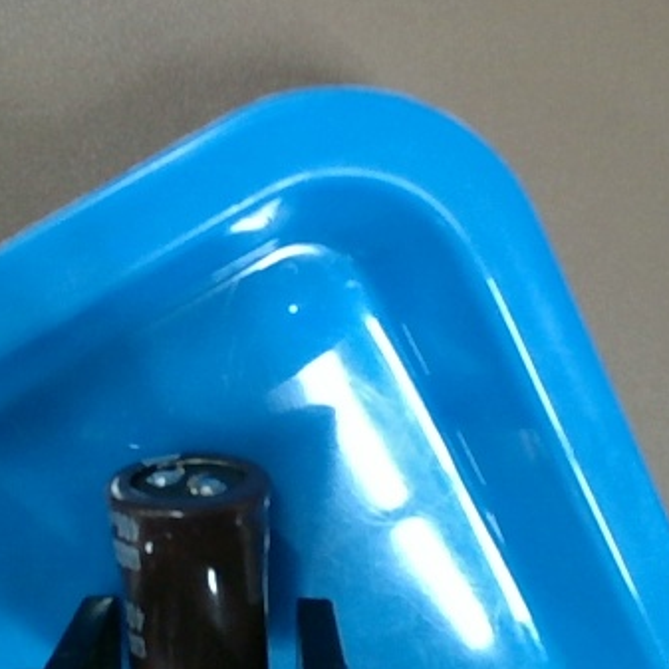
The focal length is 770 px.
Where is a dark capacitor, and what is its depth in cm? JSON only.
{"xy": [193, 634], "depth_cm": 13.5}
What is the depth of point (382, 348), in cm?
15.2
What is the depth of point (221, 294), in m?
0.15
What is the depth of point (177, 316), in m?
0.15
